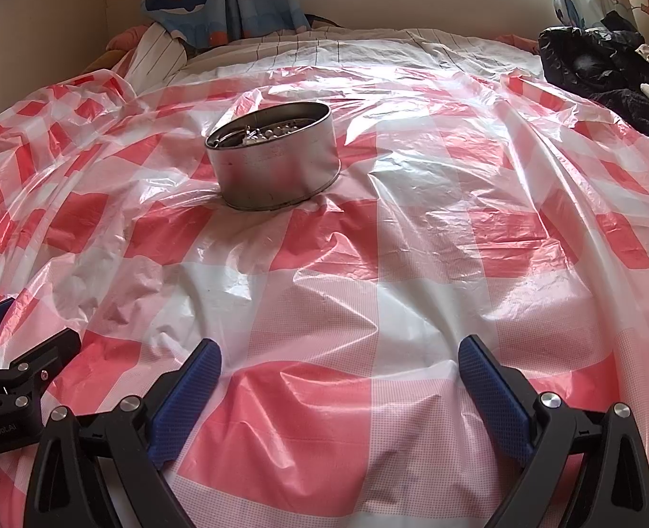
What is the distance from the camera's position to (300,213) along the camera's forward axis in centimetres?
17.8

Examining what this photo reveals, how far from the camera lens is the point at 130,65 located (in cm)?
47.0

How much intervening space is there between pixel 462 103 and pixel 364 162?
0.204m

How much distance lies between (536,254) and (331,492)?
148 mm

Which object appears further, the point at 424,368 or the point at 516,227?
the point at 516,227

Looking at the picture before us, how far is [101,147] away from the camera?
259 mm

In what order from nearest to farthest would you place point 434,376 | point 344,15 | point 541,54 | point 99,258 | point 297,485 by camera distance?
point 297,485 → point 434,376 → point 99,258 → point 541,54 → point 344,15

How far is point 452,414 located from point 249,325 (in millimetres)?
93

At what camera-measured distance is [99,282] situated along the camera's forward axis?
152mm

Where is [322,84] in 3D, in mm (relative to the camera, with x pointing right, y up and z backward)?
(-7, 279, -396)

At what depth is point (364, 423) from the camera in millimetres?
88

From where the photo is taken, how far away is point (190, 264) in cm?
15.8

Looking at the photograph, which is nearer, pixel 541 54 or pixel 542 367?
pixel 542 367

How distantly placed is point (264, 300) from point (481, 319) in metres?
0.100

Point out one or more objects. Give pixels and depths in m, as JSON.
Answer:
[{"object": "sheet", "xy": [386, 250], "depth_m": 0.148}]

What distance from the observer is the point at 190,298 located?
0.142m

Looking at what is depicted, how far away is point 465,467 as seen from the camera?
0.231ft

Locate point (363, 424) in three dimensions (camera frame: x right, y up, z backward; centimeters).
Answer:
(1.2, -5.4, -8.7)
